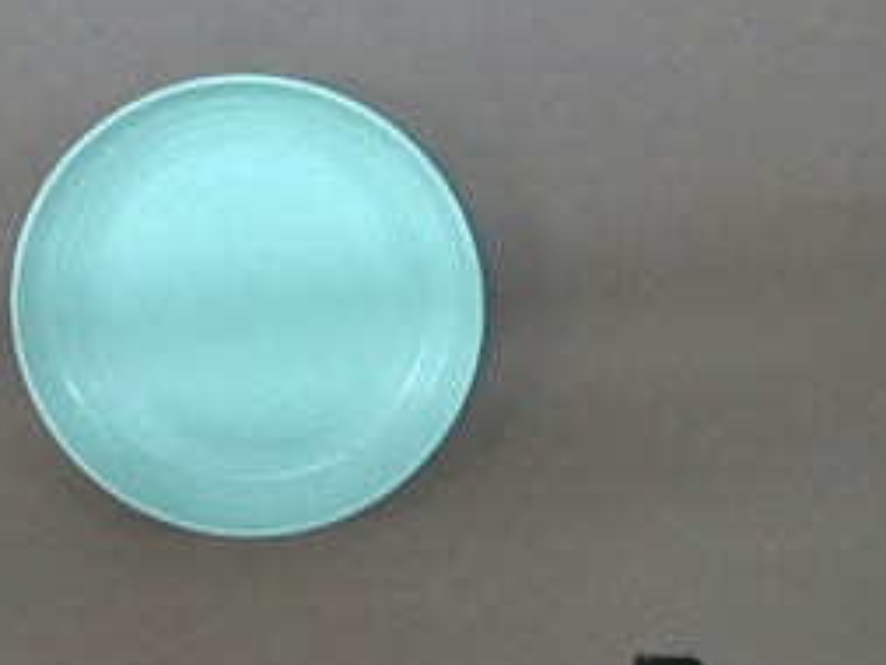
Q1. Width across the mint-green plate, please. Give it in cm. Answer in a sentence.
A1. It measures about 19.7 centimetres.

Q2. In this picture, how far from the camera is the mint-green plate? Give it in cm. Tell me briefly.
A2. Around 58.9 centimetres.

